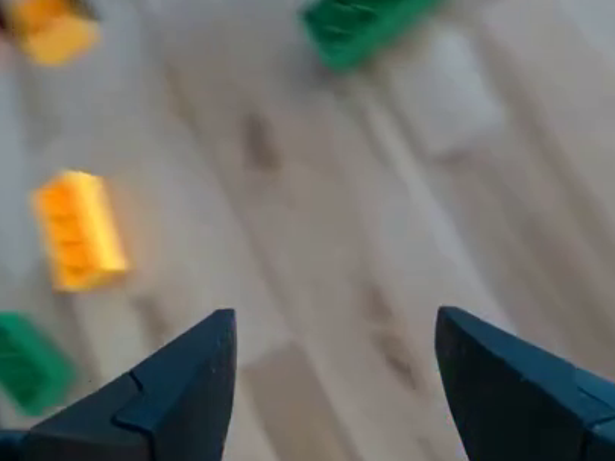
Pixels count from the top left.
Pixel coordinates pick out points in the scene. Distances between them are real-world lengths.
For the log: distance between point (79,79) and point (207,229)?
About 14 cm.
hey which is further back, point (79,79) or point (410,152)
Point (79,79).
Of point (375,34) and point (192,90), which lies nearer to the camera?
Point (375,34).
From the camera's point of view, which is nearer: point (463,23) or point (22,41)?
Point (463,23).
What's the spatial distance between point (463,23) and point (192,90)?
About 15 cm.
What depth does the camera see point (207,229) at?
About 27 cm.
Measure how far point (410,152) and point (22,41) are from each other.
About 29 cm.
